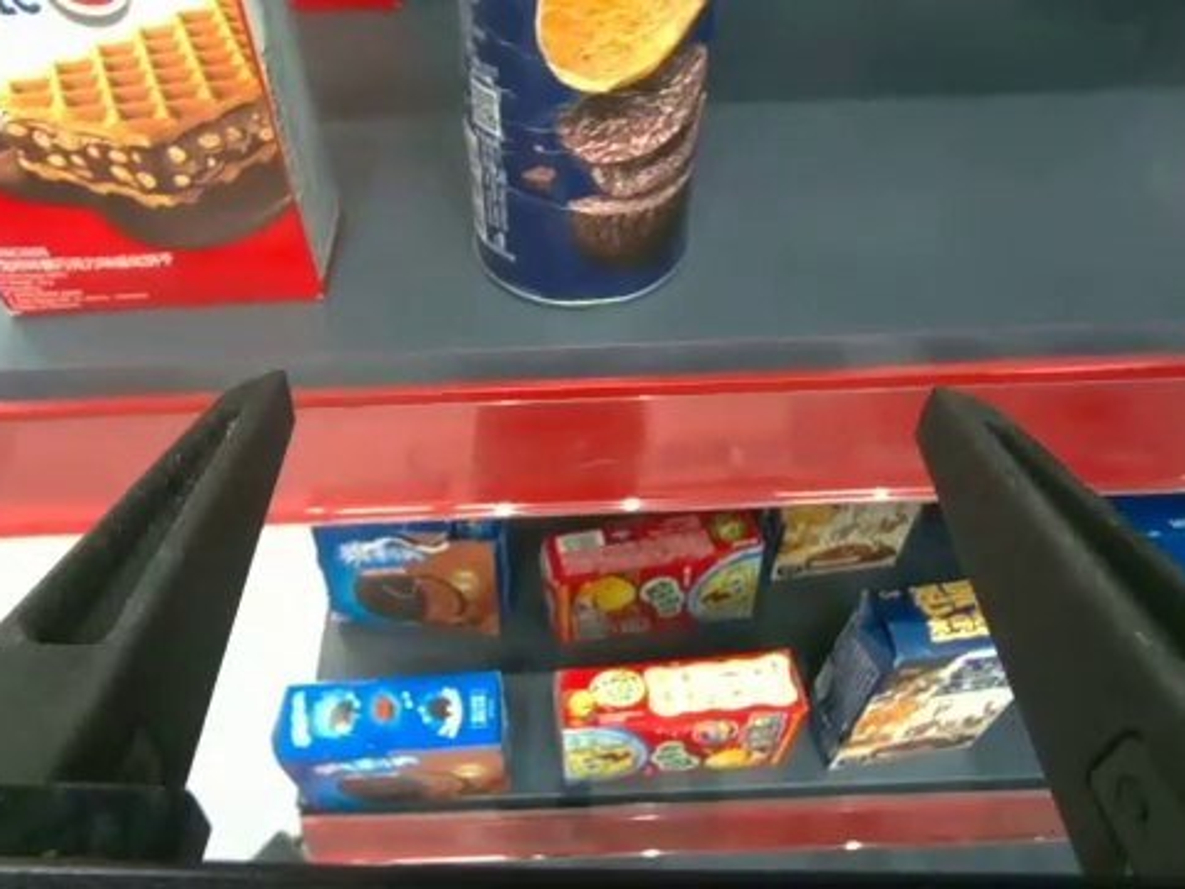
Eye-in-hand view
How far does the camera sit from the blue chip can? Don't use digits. twenty centimetres
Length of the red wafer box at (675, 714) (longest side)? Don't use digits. fourteen centimetres
